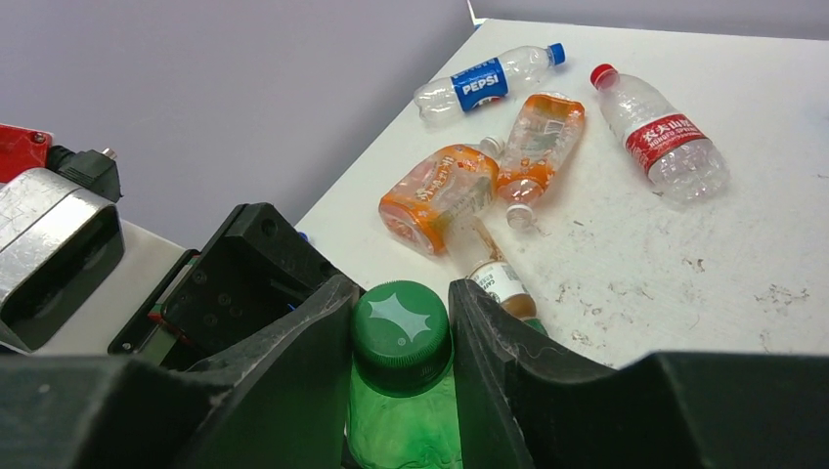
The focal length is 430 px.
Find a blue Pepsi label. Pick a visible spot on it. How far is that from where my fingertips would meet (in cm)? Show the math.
Where the fingertips would meet: pixel (402, 285), depth ≈ 14.9 cm
Blue Pepsi label: pixel (479, 83), depth ≈ 63.8 cm
Ahead = object depth - fingertip depth = 63.8 - 14.9 = 48.9 cm
Right of the fingertips ≈ 10.5 cm
Down from the fingertips ≈ -24.5 cm
Total distance = √(ahead² + right² + down²) = √(48.9² + 10.5² + (-24.5)²) = 55.7 cm
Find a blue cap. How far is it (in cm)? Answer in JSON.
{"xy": [556, 49], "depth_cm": 62.7}
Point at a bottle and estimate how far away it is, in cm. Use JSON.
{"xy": [677, 156], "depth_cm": 43.7}
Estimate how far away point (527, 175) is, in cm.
49.2
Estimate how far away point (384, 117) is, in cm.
79.7
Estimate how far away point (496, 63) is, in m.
0.634
